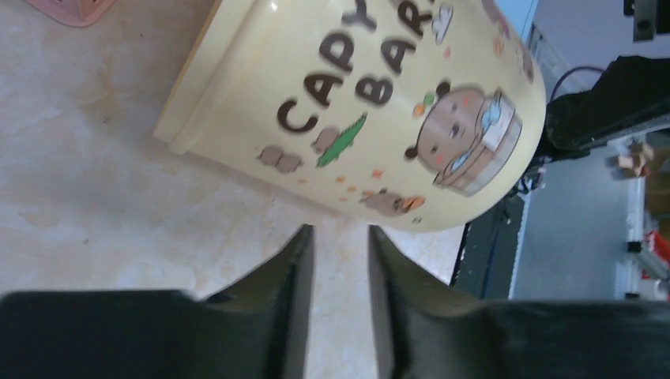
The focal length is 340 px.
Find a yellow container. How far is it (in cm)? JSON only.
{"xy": [366, 100], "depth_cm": 18.9}
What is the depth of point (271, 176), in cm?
23.1
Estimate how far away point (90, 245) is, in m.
0.267
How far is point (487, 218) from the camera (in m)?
0.530
